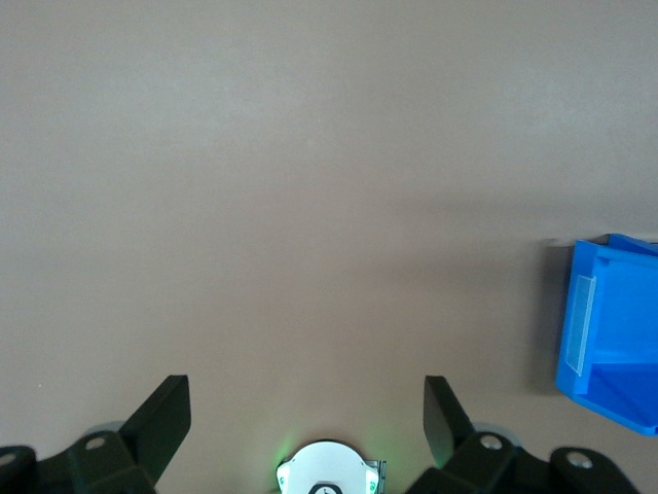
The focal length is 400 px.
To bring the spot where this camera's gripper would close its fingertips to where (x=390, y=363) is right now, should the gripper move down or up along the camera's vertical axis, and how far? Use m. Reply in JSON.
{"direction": "down", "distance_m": 0.126}

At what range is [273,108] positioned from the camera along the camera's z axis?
1.888 feet

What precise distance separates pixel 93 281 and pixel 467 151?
629 millimetres

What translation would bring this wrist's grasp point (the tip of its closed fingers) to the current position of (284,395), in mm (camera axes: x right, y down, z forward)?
(-73, 189, 529)

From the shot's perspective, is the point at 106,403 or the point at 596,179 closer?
the point at 596,179

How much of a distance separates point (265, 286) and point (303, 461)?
12.92 inches

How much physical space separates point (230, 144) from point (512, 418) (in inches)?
25.61

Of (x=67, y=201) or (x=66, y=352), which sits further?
(x=66, y=352)

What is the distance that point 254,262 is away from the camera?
63.5 cm

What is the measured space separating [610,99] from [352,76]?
0.361m

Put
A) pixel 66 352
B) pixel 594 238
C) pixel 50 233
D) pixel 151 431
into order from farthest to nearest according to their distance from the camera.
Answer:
1. pixel 66 352
2. pixel 50 233
3. pixel 594 238
4. pixel 151 431

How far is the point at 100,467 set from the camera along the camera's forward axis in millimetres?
94

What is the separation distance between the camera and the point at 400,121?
0.572m

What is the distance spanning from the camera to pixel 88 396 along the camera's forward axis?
28.11 inches

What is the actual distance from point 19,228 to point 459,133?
0.706 metres

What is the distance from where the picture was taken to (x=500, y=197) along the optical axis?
591 mm

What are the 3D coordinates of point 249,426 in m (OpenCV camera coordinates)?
(-0.149, 0.315, 0.714)

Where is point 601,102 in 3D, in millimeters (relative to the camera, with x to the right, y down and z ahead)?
(377, -208, 552)

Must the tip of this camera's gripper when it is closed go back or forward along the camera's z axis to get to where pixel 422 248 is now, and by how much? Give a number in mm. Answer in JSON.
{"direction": "forward", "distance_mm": 452}

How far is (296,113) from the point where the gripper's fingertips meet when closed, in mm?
489

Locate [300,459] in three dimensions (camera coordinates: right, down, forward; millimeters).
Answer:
(-56, 371, 707)

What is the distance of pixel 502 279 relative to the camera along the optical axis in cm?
62.3

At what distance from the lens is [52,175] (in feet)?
2.017

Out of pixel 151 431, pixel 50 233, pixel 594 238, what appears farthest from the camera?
pixel 50 233

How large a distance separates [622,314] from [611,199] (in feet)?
0.616

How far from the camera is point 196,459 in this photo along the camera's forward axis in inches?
29.04

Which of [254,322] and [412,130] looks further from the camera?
[254,322]
